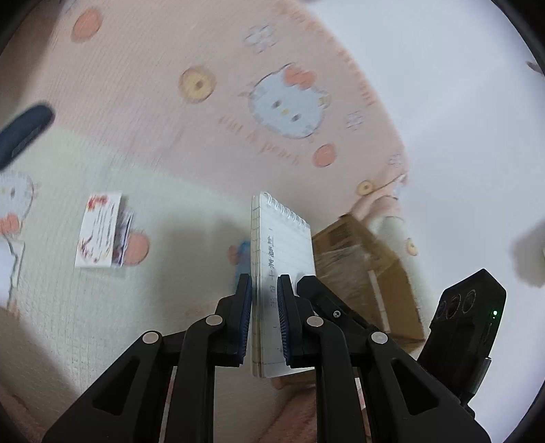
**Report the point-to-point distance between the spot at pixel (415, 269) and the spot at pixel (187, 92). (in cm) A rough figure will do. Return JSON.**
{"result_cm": 67}

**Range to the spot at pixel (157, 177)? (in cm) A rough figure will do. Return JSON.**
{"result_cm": 32}

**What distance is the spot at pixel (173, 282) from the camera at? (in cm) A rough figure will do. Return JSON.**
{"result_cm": 26}

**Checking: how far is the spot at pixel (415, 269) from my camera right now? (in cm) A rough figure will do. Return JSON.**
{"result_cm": 47}

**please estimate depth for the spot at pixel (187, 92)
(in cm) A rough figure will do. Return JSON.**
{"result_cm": 29}

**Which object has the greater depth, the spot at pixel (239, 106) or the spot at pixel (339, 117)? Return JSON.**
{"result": "spot at pixel (339, 117)"}

